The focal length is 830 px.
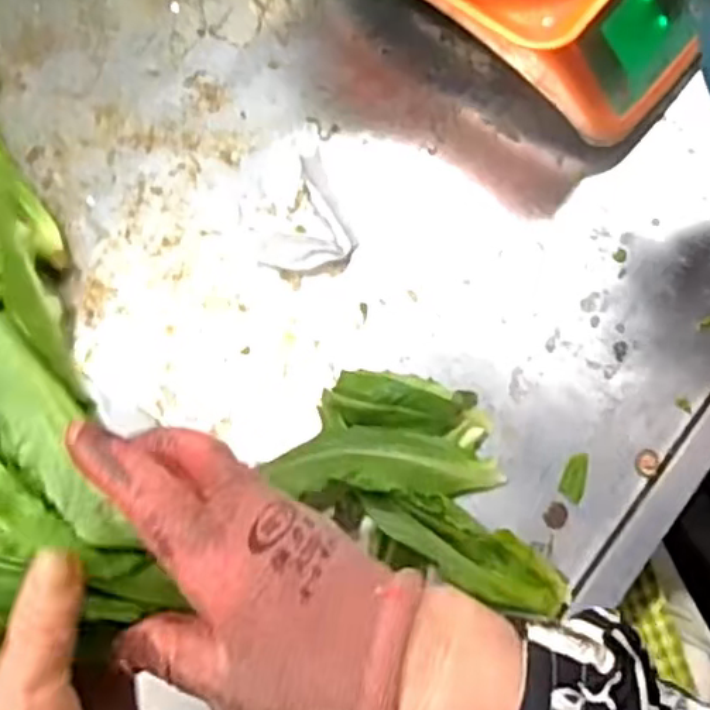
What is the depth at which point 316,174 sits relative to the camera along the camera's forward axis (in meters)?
0.598

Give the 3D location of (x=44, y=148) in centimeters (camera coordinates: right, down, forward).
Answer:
(-23.5, -15.9, 62.8)

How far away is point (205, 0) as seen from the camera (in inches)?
25.30

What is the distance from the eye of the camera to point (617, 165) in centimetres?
57.6

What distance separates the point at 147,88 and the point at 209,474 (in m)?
0.396

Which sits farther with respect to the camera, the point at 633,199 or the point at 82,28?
the point at 82,28

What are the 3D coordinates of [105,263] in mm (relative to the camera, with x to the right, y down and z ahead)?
(-178, -69, 604)

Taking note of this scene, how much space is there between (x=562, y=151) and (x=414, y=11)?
16.5cm

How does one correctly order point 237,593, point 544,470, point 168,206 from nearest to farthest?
point 237,593 < point 544,470 < point 168,206

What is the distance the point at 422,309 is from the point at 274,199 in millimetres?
137

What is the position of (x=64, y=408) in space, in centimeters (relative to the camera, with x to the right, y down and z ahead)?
(-11.7, 1.9, 35.4)

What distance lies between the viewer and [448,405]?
525mm

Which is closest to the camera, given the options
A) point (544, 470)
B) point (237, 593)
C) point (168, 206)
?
point (237, 593)

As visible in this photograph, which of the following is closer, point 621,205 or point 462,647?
point 462,647

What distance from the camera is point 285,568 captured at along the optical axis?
0.328m

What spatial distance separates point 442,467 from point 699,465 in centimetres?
15.4

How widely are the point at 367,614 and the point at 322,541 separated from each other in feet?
0.117

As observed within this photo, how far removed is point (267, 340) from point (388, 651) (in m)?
0.292

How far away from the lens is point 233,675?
0.327m

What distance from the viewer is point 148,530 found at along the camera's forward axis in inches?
12.78

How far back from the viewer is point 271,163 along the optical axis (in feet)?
1.994

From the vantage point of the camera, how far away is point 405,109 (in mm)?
606

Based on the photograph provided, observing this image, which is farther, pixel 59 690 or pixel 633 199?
pixel 633 199
